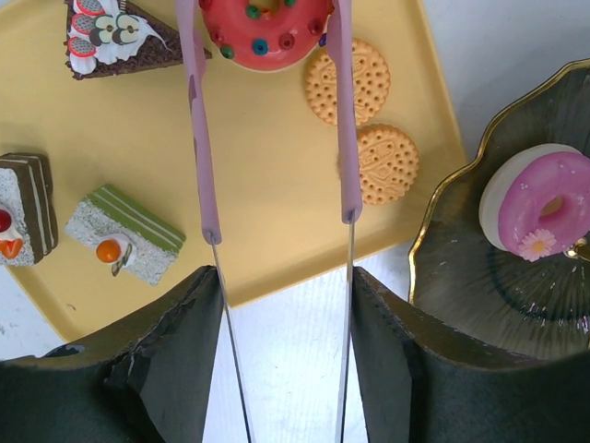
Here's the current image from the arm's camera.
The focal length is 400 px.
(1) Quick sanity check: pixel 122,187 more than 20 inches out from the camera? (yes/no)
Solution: no
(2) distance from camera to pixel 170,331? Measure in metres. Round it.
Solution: I'd say 0.09 metres.
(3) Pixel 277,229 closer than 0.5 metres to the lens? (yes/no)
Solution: yes
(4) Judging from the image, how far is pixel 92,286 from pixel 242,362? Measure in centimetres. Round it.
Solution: It's about 13 centimetres.
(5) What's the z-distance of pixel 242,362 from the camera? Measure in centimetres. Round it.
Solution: Close to 31 centimetres.
